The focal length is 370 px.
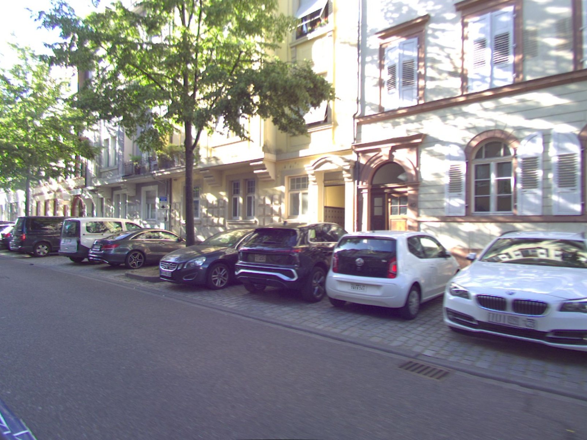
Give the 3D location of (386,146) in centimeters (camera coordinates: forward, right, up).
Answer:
(1248, 314, 242)

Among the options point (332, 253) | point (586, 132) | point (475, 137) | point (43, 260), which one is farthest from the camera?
point (43, 260)

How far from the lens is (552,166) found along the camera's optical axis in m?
9.68

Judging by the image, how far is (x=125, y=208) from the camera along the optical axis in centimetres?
2574

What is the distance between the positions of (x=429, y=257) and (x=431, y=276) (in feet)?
1.11

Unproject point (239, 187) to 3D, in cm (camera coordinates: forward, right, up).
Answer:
(1782, -264, 153)

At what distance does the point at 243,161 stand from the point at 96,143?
16.1 m

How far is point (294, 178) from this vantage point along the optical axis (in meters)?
15.9

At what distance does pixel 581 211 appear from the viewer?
9.27m

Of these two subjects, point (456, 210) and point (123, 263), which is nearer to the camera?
point (456, 210)

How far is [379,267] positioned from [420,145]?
7.10 metres

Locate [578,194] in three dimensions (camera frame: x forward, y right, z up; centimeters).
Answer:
(931, 705, 61)

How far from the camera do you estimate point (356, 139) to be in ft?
44.0

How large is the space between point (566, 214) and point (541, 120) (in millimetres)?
2452

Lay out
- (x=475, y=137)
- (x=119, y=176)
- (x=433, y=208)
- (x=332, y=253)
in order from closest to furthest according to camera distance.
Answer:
(x=332, y=253), (x=475, y=137), (x=433, y=208), (x=119, y=176)

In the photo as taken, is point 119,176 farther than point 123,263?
Yes

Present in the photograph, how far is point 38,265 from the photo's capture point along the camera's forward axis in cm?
1407

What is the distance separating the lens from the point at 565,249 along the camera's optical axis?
6.42 metres

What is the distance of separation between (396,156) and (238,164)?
750cm

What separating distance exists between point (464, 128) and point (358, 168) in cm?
364

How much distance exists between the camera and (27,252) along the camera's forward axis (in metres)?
16.9

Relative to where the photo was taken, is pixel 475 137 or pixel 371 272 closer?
pixel 371 272

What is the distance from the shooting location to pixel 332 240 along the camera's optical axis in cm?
681
